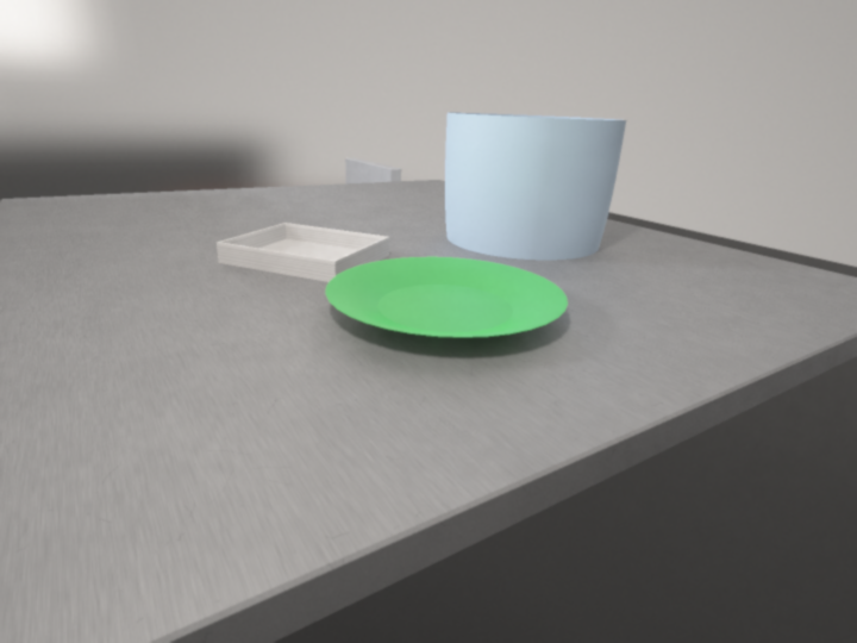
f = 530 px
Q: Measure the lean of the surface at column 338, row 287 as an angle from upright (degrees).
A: about 68°
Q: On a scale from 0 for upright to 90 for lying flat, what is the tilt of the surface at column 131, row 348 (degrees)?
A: about 90°
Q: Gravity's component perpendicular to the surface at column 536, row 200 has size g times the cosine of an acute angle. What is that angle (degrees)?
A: about 87°
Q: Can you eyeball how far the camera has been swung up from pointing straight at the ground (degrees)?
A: about 68°
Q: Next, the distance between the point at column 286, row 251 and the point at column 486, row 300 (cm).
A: about 29.4cm
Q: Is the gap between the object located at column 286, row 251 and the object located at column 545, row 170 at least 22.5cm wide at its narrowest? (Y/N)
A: N
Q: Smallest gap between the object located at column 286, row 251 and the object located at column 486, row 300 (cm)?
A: about 2.3cm
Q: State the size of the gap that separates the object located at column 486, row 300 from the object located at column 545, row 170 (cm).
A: about 10.5cm
